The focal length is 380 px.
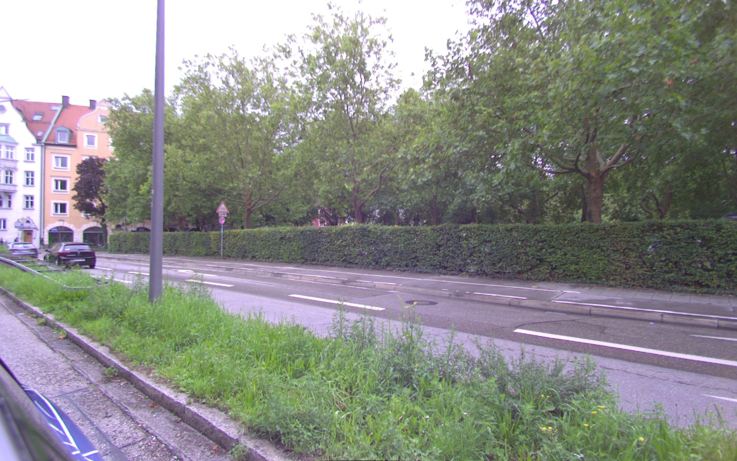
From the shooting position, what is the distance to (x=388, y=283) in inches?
496

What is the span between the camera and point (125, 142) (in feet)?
119

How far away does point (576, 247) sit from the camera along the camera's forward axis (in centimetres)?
1143

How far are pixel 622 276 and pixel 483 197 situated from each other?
83.2 feet

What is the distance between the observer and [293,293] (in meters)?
10.8

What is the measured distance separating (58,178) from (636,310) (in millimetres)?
74459

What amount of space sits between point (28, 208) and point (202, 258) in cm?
5076

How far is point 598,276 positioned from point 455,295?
4473 millimetres

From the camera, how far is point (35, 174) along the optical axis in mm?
58549

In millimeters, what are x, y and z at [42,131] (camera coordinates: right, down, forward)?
(-50845, -15065, 60710)

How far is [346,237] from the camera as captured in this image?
17691mm

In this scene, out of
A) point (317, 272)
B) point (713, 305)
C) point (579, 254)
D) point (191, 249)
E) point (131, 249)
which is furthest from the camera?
point (131, 249)

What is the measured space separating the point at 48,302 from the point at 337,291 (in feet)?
21.9

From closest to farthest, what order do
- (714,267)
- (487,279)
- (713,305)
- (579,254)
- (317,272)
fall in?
1. (713,305)
2. (714,267)
3. (579,254)
4. (487,279)
5. (317,272)

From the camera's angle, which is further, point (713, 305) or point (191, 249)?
point (191, 249)

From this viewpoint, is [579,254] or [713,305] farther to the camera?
[579,254]

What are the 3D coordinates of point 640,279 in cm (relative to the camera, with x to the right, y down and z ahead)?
(782, 136, 1078)

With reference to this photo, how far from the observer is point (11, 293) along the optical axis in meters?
9.48

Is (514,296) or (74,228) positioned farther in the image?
(74,228)

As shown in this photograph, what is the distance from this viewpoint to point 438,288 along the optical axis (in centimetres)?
1140

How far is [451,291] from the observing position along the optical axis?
10.8 meters

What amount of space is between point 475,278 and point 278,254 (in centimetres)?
1157

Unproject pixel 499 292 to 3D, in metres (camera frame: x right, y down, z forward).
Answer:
(3.72, 1.66, 10.38)
